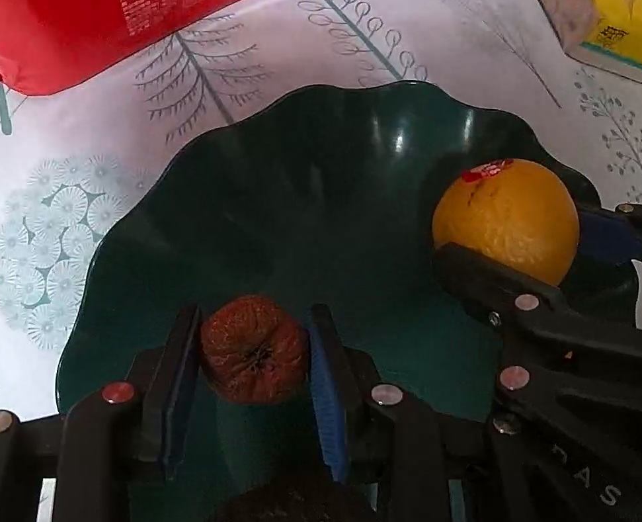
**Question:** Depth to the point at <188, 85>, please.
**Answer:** 16.5cm

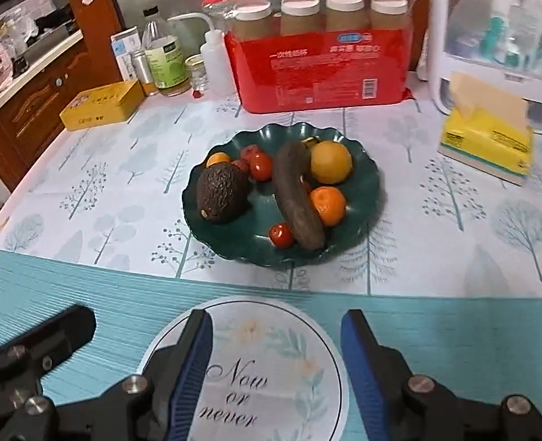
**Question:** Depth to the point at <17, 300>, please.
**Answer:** 38.1cm

